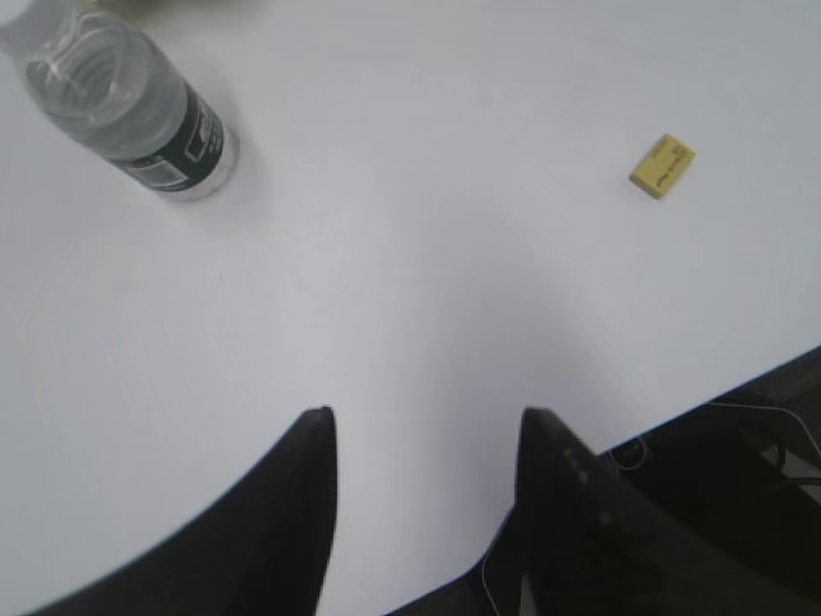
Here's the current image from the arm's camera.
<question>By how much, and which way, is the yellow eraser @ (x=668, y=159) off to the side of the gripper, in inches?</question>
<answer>right: 5.7 inches</answer>
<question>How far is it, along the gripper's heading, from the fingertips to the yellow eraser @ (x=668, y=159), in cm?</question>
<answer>26.6 centimetres</answer>
